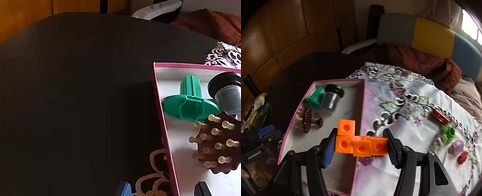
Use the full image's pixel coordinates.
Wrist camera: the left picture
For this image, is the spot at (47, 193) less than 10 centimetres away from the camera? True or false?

false

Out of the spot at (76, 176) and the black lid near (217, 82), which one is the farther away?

the black lid near (217, 82)

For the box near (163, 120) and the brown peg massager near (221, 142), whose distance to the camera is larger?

the box

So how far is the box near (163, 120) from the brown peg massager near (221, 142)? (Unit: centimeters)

6.6 centimetres

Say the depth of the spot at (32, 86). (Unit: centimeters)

31.1 centimetres

